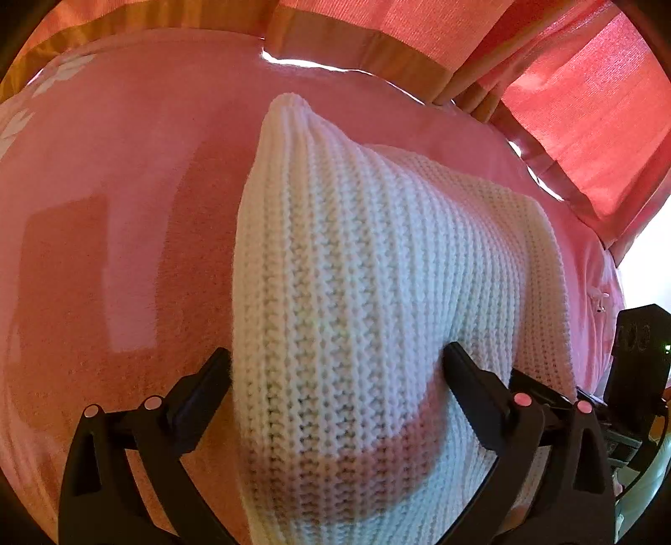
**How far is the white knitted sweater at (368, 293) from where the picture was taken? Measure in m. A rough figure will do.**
around 0.09m

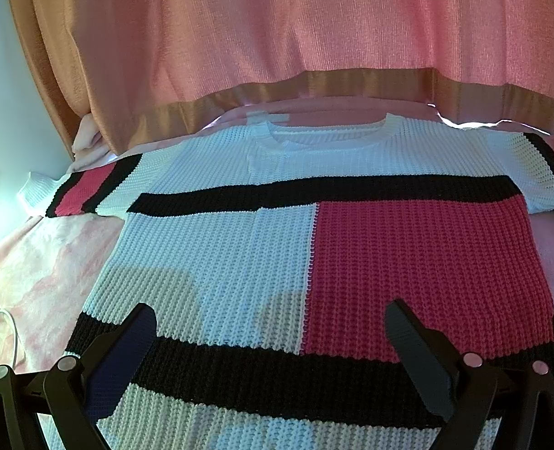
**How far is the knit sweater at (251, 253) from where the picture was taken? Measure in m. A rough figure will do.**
around 0.26m

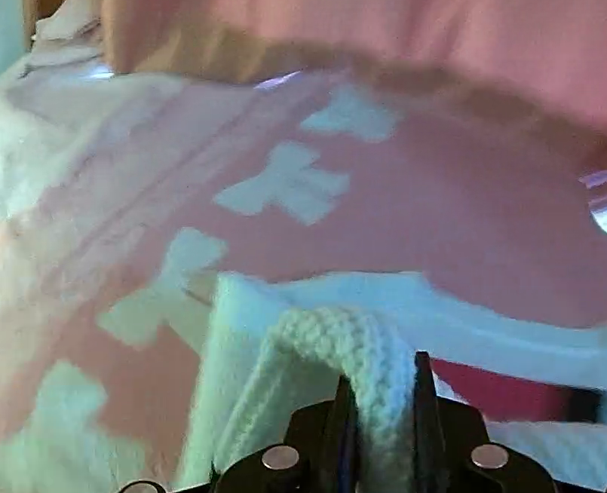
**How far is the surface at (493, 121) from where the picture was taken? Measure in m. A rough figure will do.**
around 0.51m

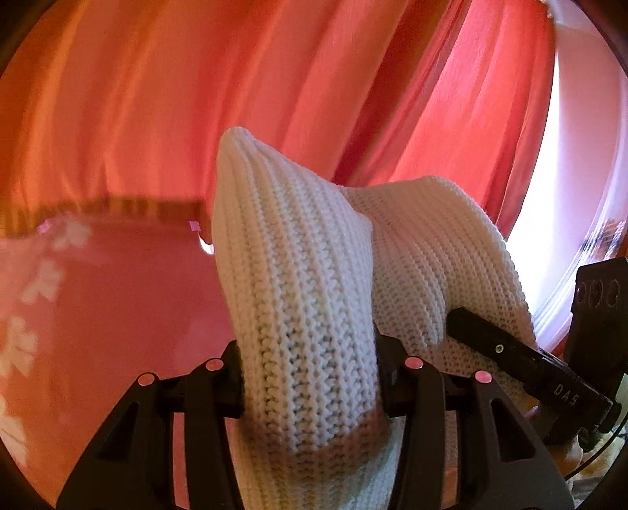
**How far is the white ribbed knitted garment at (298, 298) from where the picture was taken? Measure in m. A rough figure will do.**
around 0.08m

